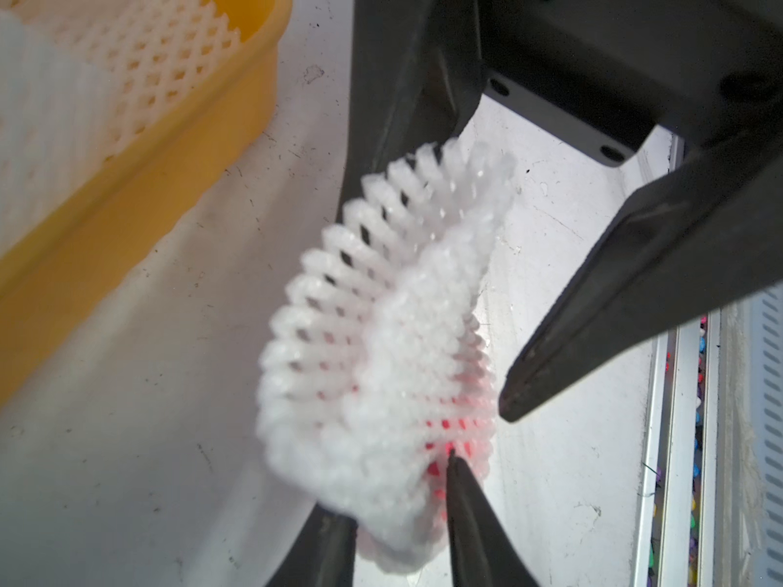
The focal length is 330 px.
Q1. How do I get my jaws over to the yellow tray located at (14, 314)? Need all three directions.
A1. Left 11.6 cm, up 3.8 cm, forward 2.1 cm.

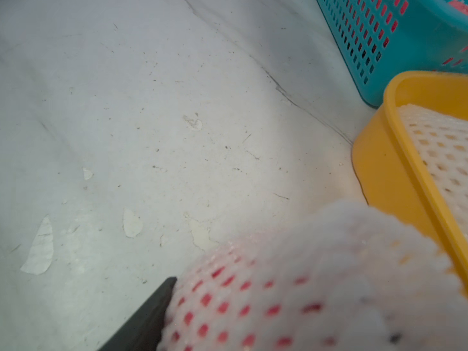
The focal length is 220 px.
Q2. How do I get my jaws over to the teal basket located at (395, 24)? Need all three directions.
A2. Right 11.1 cm, up 10.5 cm, forward 14.6 cm.

